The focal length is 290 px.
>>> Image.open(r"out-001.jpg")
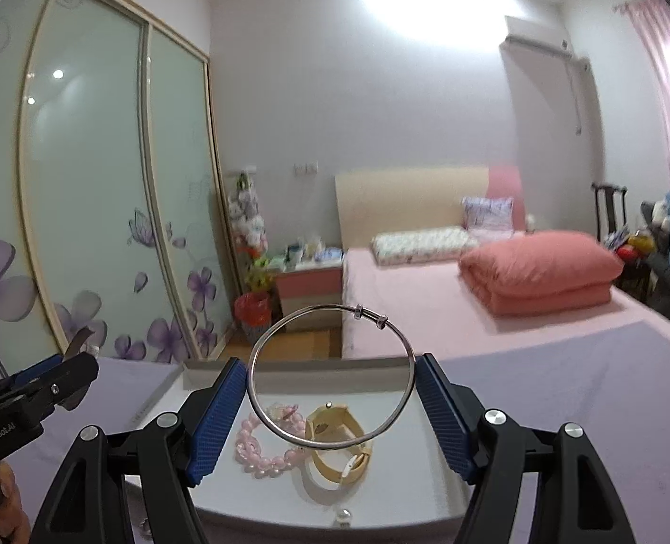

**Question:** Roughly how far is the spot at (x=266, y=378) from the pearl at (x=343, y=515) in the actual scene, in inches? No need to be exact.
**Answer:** 8 in

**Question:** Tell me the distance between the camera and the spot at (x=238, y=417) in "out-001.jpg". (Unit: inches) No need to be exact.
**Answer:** 11 in

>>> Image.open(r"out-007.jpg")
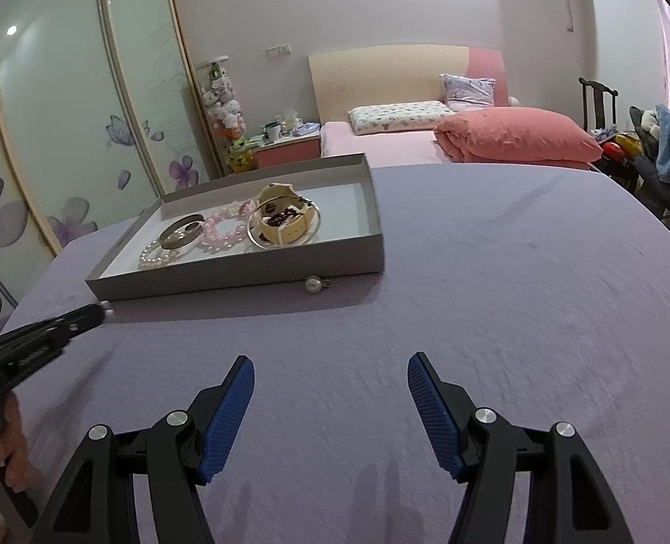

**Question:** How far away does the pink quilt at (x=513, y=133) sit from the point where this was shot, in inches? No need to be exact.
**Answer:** 34 in

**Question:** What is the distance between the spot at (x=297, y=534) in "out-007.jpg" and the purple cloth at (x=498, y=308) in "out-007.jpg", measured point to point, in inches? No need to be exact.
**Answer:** 7 in

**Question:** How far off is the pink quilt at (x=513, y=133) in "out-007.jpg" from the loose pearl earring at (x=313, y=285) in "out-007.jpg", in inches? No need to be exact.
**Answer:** 43 in

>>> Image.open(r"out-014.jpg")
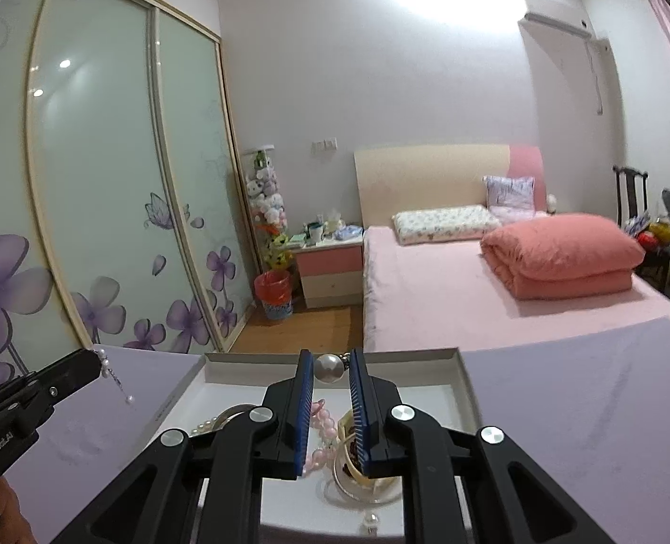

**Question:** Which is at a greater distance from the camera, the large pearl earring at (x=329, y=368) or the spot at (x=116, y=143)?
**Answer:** the spot at (x=116, y=143)

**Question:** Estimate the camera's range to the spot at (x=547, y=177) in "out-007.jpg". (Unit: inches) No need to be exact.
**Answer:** 13 in

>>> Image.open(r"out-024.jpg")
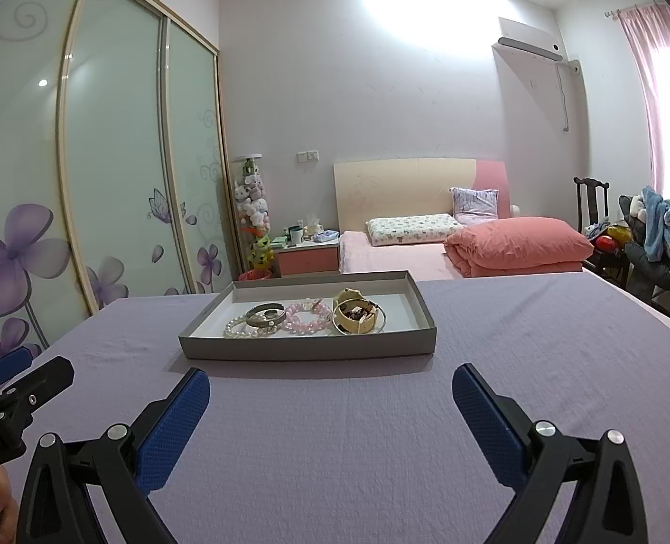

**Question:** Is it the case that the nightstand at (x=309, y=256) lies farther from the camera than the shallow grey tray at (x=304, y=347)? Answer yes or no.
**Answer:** yes

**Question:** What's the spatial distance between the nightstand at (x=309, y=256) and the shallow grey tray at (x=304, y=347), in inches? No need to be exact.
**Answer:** 70 in

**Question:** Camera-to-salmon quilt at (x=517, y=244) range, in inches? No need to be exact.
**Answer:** 43 in

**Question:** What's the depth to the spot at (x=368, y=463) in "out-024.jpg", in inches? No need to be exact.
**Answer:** 8 in

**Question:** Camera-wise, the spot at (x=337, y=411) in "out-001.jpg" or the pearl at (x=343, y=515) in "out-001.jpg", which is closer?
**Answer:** the pearl at (x=343, y=515) in "out-001.jpg"

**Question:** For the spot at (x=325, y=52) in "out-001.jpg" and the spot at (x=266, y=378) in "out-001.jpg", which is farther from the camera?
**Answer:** the spot at (x=325, y=52) in "out-001.jpg"

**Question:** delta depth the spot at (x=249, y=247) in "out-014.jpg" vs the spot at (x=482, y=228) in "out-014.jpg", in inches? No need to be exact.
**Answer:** 26 in

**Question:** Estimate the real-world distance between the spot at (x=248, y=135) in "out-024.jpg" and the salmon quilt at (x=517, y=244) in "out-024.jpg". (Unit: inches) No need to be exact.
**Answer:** 83 in

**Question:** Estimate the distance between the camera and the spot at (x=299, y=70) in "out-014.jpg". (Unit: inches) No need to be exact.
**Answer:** 70 in

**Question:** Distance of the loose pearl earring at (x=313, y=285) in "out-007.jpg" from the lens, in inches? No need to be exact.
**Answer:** 9 in

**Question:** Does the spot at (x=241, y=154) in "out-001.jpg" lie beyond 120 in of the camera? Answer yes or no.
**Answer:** no

